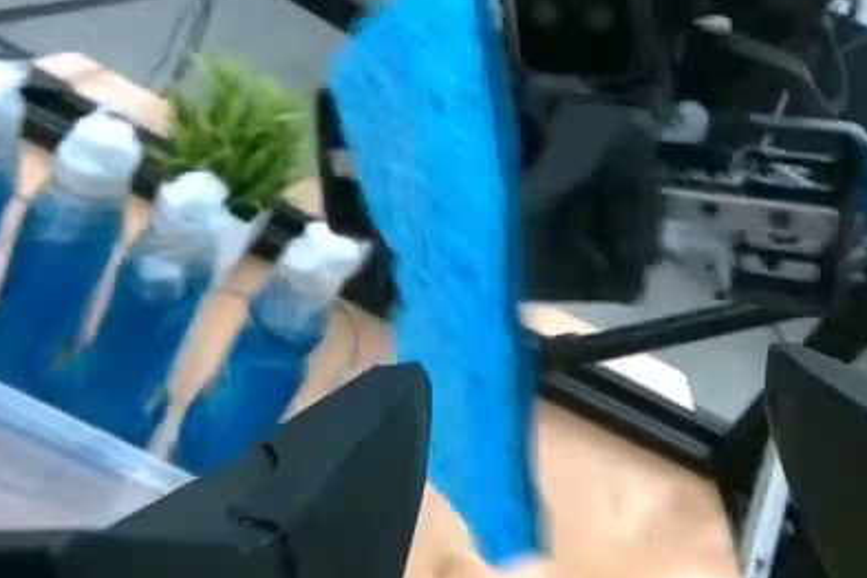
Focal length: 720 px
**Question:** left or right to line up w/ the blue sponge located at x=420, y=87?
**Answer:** Should be left.

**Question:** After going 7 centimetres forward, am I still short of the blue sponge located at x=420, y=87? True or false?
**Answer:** False

